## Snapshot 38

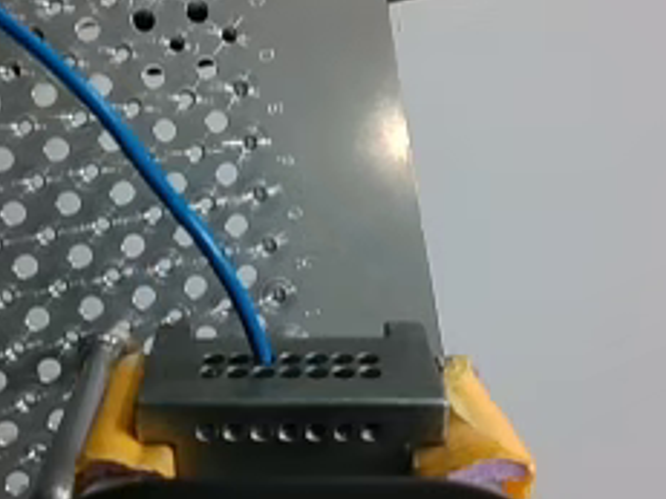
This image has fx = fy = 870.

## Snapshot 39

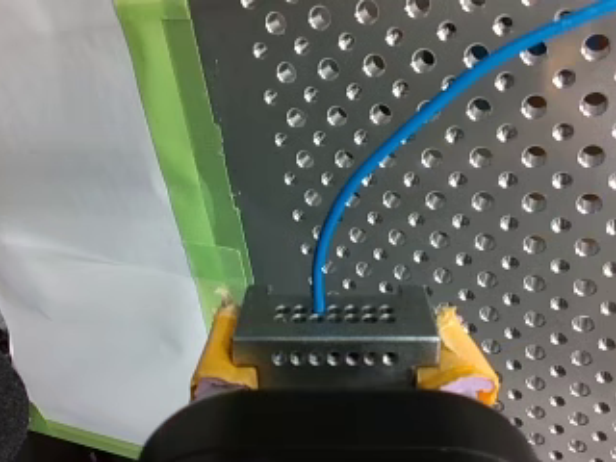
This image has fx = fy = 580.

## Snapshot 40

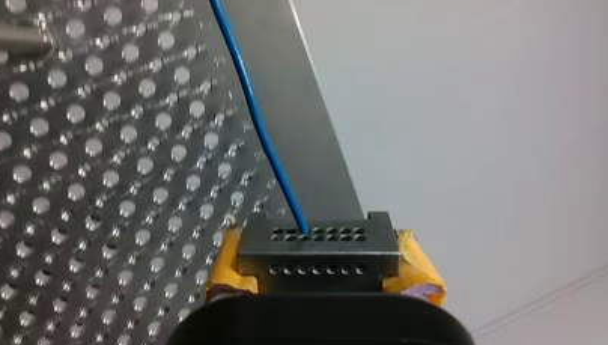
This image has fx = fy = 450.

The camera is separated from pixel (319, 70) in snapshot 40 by 11 inches.
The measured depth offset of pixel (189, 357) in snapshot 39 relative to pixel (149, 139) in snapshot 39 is 3 inches.
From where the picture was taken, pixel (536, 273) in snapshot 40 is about 14 inches away.
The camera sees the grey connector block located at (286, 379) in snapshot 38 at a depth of 5 inches.
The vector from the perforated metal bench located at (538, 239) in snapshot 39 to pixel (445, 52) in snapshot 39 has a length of 3 inches.
